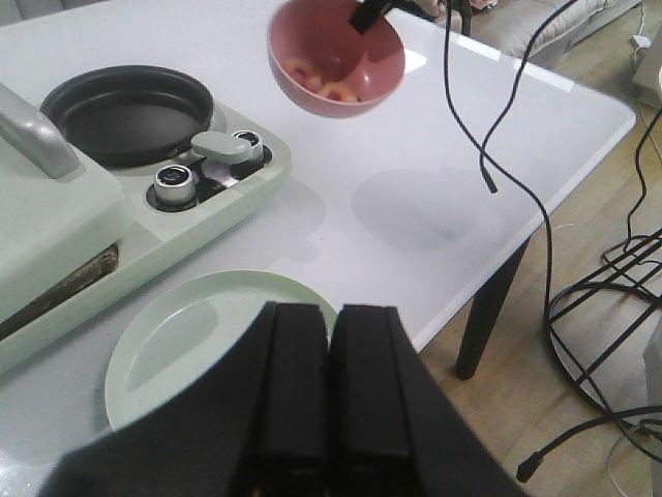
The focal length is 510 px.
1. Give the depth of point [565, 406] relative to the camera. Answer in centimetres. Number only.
127.2
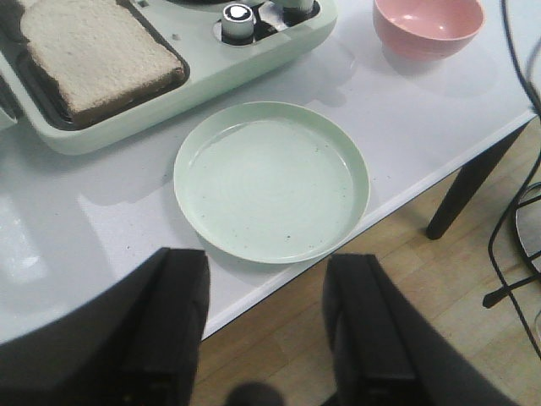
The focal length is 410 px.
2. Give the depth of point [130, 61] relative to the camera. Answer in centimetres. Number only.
37.5
